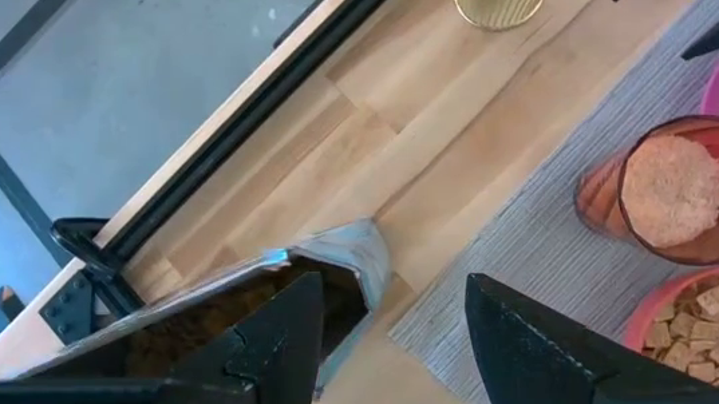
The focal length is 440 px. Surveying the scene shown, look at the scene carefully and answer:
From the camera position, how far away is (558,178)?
0.373 m

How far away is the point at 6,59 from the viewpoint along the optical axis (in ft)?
4.564

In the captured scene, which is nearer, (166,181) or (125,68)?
(166,181)

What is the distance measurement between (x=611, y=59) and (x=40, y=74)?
1.609 meters

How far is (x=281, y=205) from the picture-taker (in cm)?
40.8

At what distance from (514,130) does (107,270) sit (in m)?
0.392

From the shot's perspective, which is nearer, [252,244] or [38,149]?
[252,244]

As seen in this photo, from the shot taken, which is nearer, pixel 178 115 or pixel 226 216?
pixel 226 216

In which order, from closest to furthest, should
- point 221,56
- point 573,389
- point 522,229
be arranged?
point 573,389 → point 522,229 → point 221,56

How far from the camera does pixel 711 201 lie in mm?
287

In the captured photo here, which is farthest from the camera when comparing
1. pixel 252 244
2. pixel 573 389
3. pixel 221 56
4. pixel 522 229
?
pixel 221 56

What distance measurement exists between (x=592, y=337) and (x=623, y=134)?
1.178ft

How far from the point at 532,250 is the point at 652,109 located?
15.5 centimetres

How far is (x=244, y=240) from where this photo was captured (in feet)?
1.353

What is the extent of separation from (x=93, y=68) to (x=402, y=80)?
132.2 cm

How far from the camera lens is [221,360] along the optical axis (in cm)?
6.3

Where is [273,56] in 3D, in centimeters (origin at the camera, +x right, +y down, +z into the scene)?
(-8.0, -13.5, 40.6)

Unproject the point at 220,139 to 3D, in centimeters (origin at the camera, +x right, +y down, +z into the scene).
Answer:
(-12.8, -5.7, 40.0)

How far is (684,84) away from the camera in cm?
36.2

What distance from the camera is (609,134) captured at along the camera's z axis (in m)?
0.369

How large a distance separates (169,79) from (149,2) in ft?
0.823

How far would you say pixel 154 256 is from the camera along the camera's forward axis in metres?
0.426

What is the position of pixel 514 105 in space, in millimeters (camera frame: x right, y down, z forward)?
(135, -84, 381)
